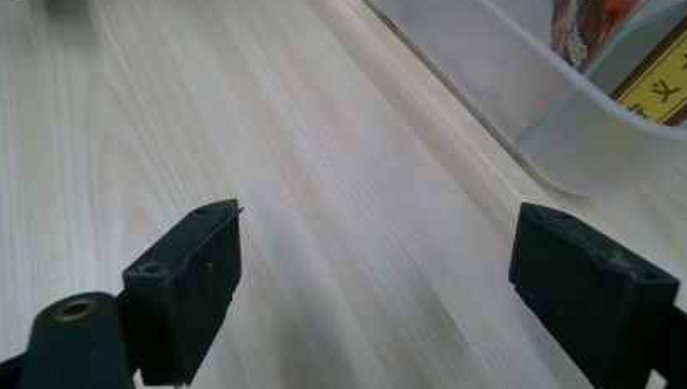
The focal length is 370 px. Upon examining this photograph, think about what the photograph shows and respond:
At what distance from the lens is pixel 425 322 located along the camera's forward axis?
0.123 metres

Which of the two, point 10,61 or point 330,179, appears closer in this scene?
point 330,179

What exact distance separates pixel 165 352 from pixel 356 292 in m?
0.073

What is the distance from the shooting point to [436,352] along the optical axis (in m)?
0.118

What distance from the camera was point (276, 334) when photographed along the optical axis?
4.66 inches

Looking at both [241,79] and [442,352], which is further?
[241,79]

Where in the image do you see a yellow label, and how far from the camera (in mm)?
(662, 88), 122 mm

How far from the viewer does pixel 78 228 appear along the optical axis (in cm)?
13.3

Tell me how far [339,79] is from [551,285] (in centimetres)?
13.2

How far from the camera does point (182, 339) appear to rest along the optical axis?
2.52 inches

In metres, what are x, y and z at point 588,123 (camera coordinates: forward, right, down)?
(0.115, 0.077, -0.022)

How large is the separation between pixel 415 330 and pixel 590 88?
0.092m

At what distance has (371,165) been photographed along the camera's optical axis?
153 millimetres

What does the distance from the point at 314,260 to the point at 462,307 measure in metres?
0.054

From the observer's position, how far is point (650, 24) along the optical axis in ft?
0.367

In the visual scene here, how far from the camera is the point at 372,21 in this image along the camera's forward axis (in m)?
0.202

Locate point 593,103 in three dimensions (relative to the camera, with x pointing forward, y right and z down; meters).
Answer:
(0.109, 0.075, -0.027)

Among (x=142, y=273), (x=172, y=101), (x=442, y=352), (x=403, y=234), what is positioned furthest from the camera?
(x=172, y=101)
